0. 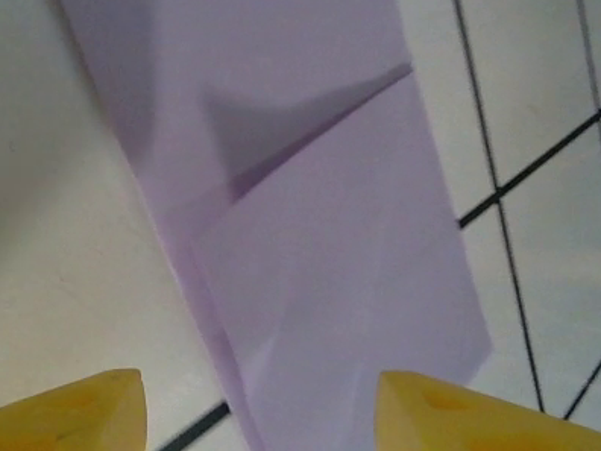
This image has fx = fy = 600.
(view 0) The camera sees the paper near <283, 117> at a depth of 13.8 cm.
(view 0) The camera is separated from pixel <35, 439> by 7.1 cm.
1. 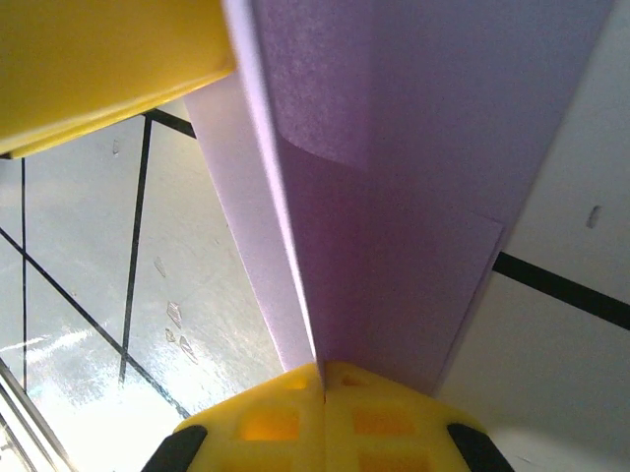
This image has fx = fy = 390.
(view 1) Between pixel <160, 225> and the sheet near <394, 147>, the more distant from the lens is pixel <160, 225>.
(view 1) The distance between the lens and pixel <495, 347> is 7.6 cm.
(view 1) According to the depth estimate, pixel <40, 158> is 18.0 cm from the camera.
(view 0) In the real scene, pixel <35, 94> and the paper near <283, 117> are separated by 5.8 cm, point to point.
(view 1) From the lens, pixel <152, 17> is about 4.9 cm away.
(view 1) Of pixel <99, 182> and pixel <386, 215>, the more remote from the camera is pixel <99, 182>.
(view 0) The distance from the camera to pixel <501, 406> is 8.2 cm.
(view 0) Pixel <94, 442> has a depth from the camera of 6.9 cm.
